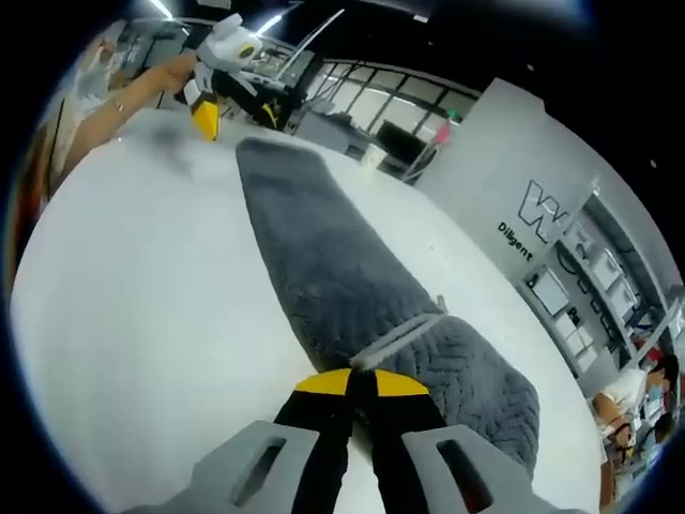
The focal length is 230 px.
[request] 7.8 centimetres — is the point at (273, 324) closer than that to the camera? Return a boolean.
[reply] false
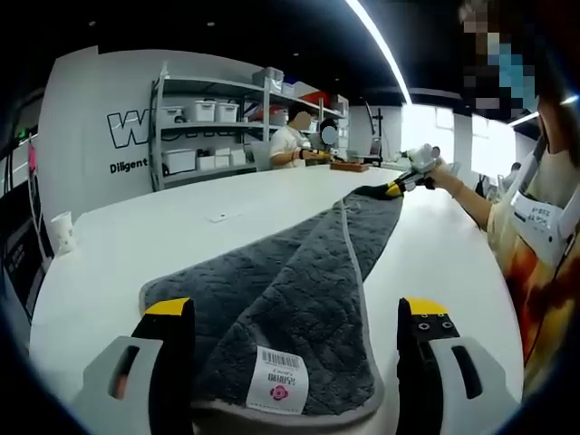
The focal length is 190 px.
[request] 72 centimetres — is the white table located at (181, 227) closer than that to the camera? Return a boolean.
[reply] true
